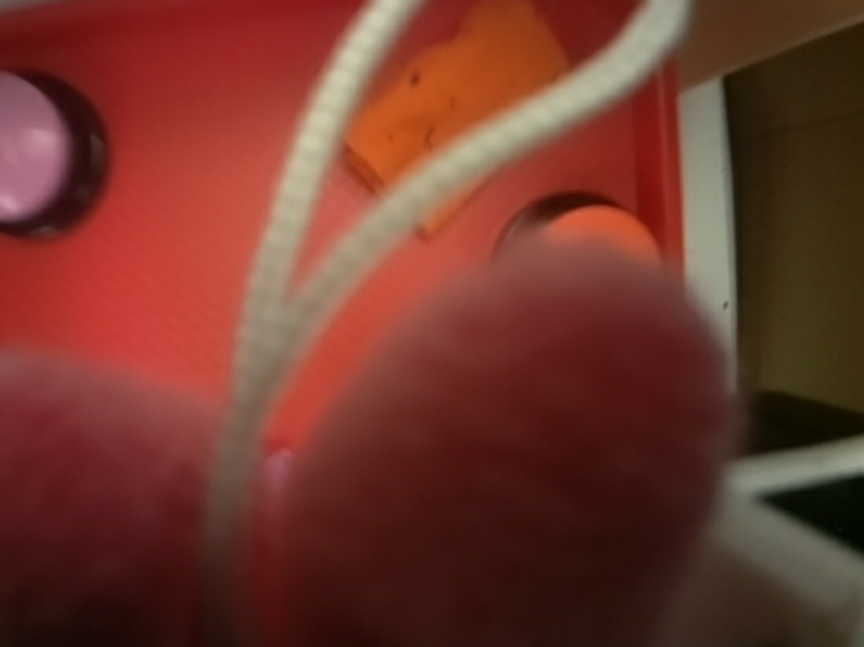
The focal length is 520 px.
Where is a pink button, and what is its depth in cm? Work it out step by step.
Position in the image: (0, 144)
Edges: (1, 71), (1, 222)
Size in pixels = 222 - 71 = 151 px
True size: about 6.9 cm
Depth = focal length * true size / size in pixels = 520 * 6.9 / 151 = 23.8 cm
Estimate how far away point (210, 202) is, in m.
0.26
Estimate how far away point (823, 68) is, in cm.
22.3
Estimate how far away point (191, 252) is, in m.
0.26
